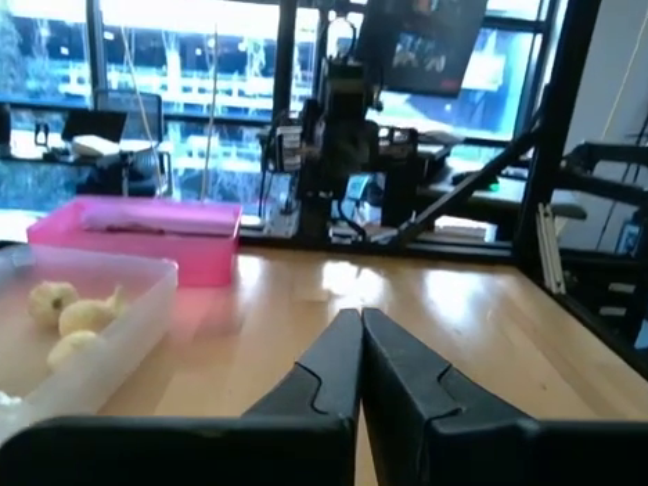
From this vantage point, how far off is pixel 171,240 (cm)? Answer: Roughly 55.5 cm
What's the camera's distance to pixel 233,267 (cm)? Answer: Roughly 64.8 cm
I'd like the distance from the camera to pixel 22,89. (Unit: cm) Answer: Roughly 313.5 cm
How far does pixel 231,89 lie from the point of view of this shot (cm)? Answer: Roughly 327.5 cm
